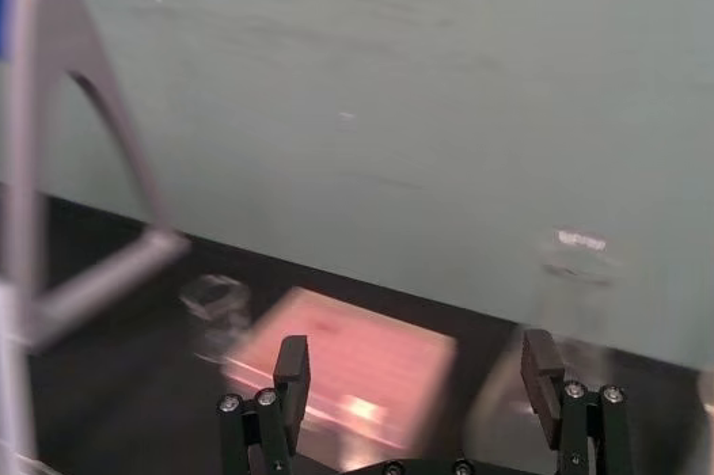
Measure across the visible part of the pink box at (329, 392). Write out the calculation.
Actual size ~ 9.5 cm
Opposite edges: (308, 457), (358, 307)
Apparent size = sqrt((358 - 308)**2 + (457 - 307)**2) = 158 px
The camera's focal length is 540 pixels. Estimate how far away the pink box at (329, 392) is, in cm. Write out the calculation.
Depth = focal length * actual size / apparent size = 540 * 9.5 / 158 = 32.5 cm
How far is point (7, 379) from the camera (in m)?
0.173
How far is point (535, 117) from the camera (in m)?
0.638
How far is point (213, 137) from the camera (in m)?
0.837
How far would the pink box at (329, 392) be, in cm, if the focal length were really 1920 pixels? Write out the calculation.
Depth = focal length * actual size / apparent size = 1920 * 9.5 / 158 = 115.4 cm
